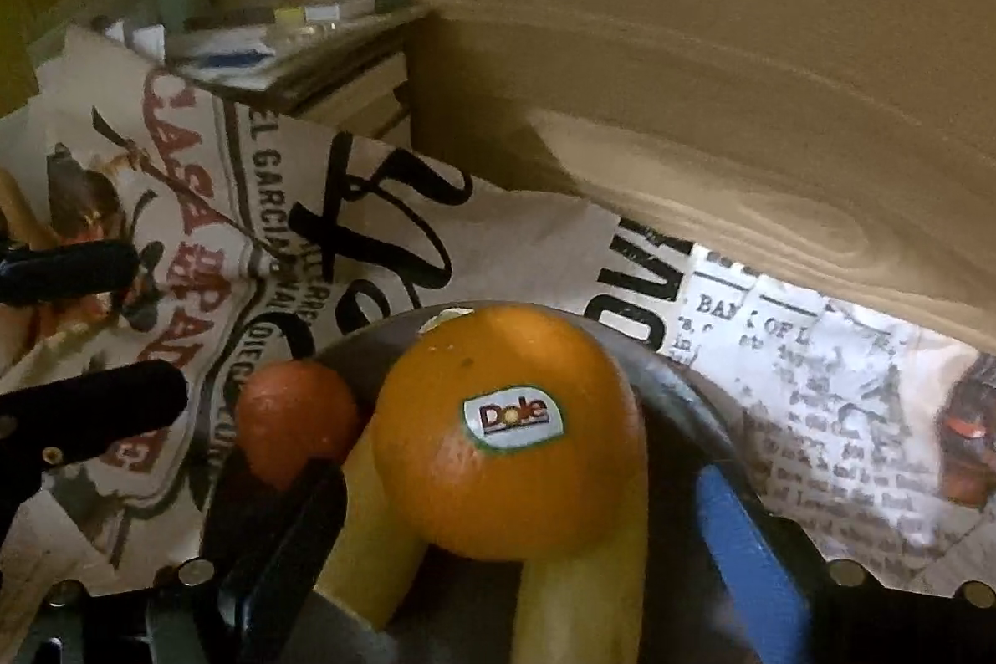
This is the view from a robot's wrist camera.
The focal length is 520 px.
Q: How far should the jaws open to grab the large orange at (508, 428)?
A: 6.2 cm
